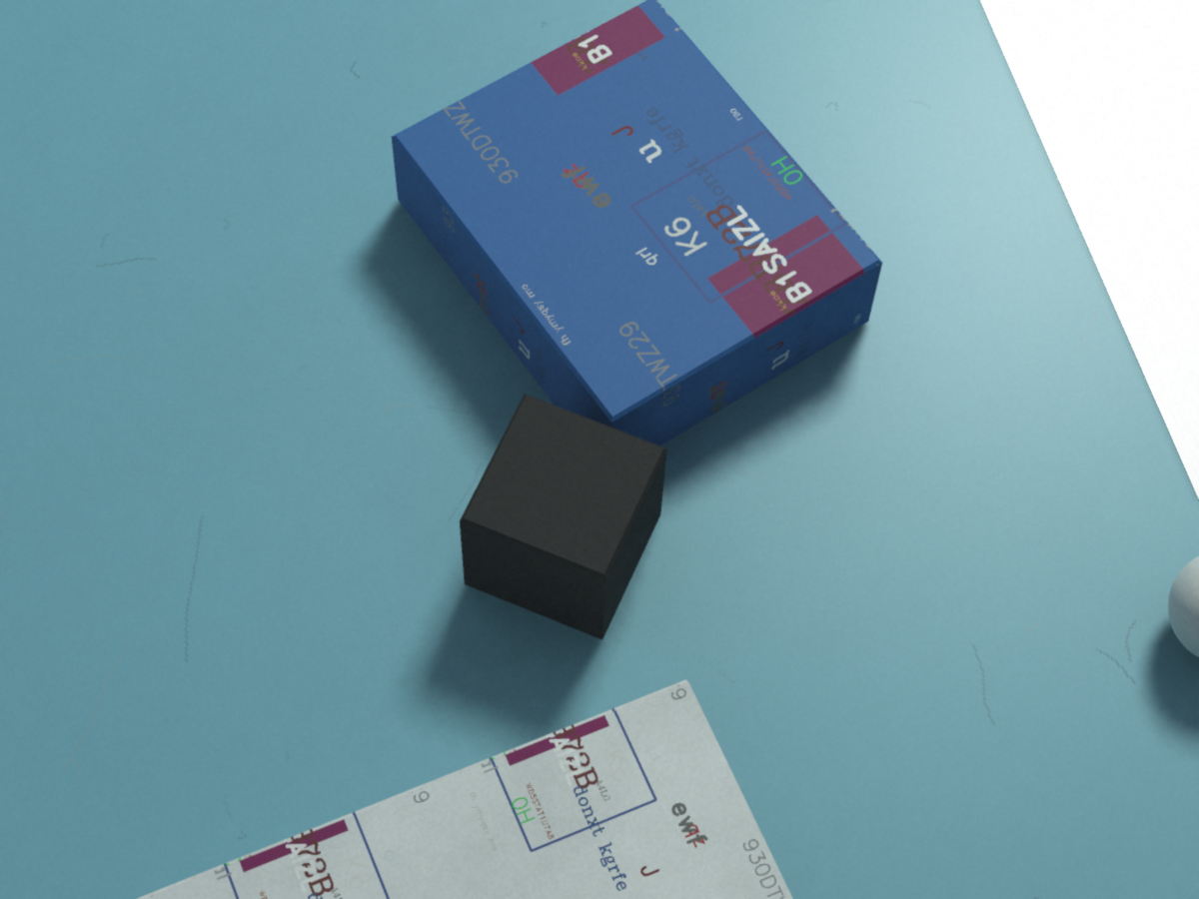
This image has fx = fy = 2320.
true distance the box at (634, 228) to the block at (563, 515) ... 3.1 inches
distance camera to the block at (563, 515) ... 19.6 inches
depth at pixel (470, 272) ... 21.7 inches
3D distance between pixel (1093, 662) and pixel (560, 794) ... 4.9 inches
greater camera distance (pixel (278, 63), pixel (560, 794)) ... pixel (278, 63)
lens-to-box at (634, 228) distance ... 21.2 inches
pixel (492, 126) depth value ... 21.7 inches
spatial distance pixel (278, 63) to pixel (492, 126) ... 2.9 inches
